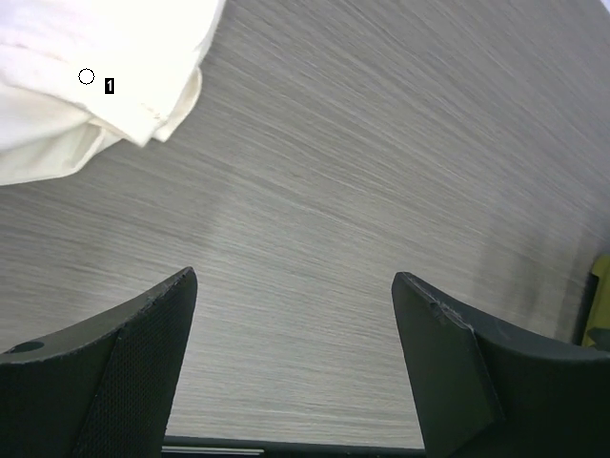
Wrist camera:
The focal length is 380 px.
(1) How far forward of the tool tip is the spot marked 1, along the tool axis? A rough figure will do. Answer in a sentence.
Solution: Along the gripper's pointing direction, the spot marked 1 lies ahead of the fingertips by 5 inches.
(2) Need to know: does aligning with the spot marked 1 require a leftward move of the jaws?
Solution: yep
